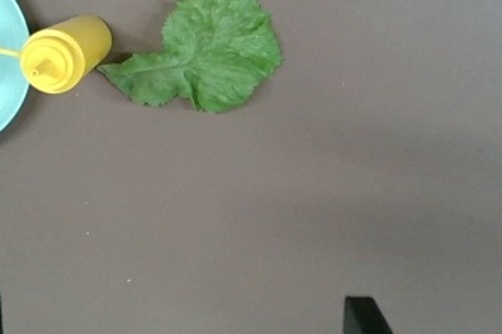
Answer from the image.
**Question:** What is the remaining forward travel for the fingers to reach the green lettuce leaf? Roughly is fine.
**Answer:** approx. 0.40 metres

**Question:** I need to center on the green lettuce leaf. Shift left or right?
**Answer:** right

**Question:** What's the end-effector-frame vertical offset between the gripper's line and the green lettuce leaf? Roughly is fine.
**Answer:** up 0.06 metres

